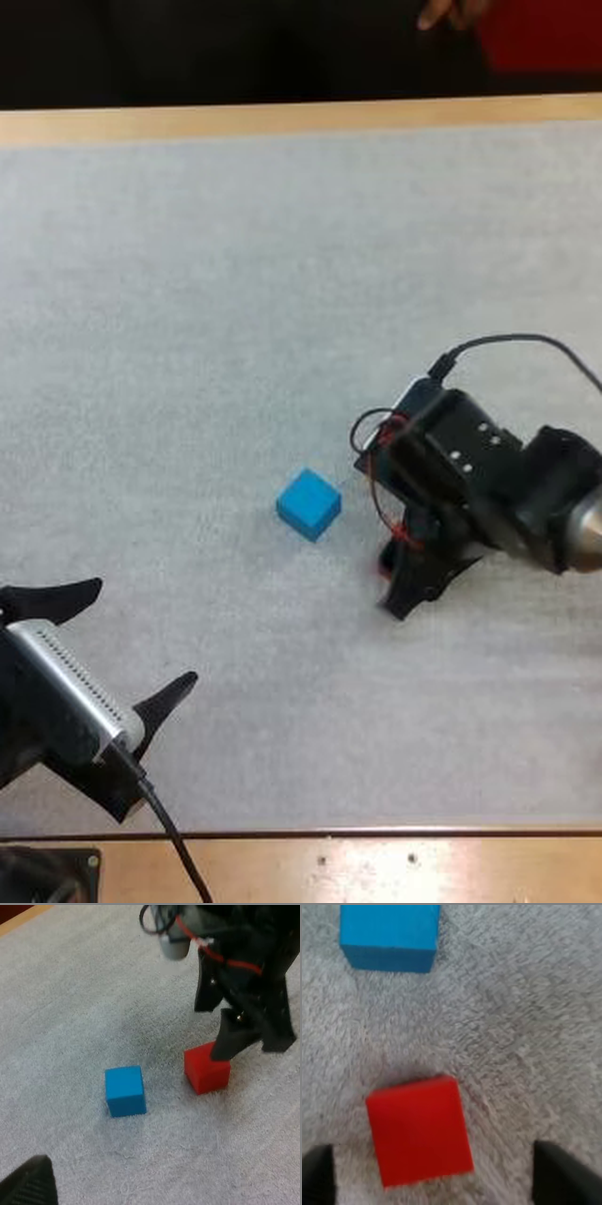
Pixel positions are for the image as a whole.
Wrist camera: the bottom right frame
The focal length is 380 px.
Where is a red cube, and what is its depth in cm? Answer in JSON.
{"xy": [418, 1130], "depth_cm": 16.0}
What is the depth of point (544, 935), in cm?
20.0
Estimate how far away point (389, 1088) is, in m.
0.190
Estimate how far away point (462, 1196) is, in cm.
20.3
